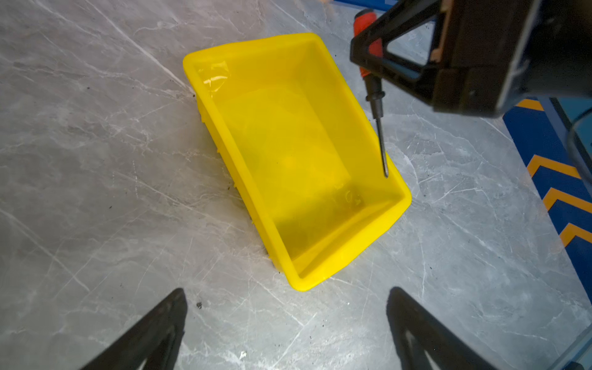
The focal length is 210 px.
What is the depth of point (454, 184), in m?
0.396
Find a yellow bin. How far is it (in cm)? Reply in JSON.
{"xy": [284, 118], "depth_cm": 30.7}
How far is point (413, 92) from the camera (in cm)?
13.4
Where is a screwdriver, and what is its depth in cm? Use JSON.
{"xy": [367, 16], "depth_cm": 15.9}
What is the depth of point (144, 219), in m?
0.219
